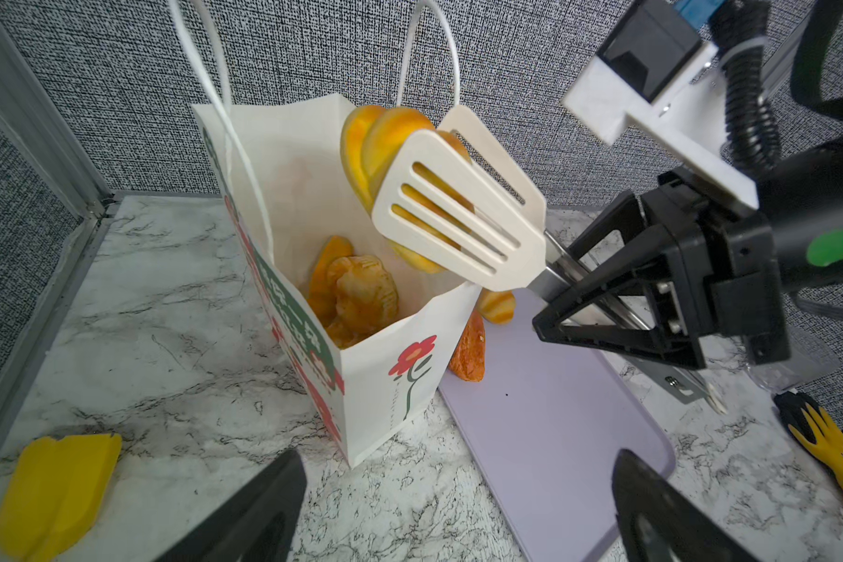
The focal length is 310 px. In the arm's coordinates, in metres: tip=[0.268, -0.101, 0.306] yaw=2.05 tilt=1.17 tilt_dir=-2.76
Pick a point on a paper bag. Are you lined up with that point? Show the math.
Paper bag: at (380, 360)
Where the gripper would land if it went straight down: (380, 538)
Offset right in the picture ~ -0.025 m
Offset up in the picture ~ 0.065 m
Picture right, in the arm's axes = (cos(yaw), sin(yaw)) = (cos(2.05), sin(2.05)) = (-0.461, 0.887)
Picture up, in the arm's axes = (-sin(yaw), cos(yaw)) = (-0.887, -0.461)
Move = offset right * picture right + offset up * picture up = -0.025 * (-0.461, 0.887) + 0.065 * (-0.887, -0.461) = (-0.046, -0.052) m
Target = tip + move = (0.268, -0.101) + (-0.046, -0.052) = (0.222, -0.153) m
Length of the move = sqrt((-0.046)**2 + (-0.052)**2) = 0.069 m
Lined up (within 0.02 m)? 0.069 >= 0.02, so no
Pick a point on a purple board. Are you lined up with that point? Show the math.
Purple board: at (551, 428)
Where the gripper would land if it went straight down: (380, 538)
Offset right in the picture ~ 0.211 m
Offset up in the picture ~ 0.113 m
Picture right, in the arm's axes = (cos(yaw), sin(yaw)) = (cos(2.05), sin(2.05)) = (-0.461, 0.887)
Picture up, in the arm's axes = (-sin(yaw), cos(yaw)) = (-0.887, -0.461)
Move = offset right * picture right + offset up * picture up = 0.211 * (-0.461, 0.887) + 0.113 * (-0.887, -0.461) = (-0.198, 0.135) m
Target = tip + move = (0.268, -0.101) + (-0.198, 0.135) = (0.070, 0.034) m
Length of the move = sqrt((-0.198)**2 + 0.135**2) = 0.240 m
Lined up (within 0.02 m)? 0.240 >= 0.02, so no
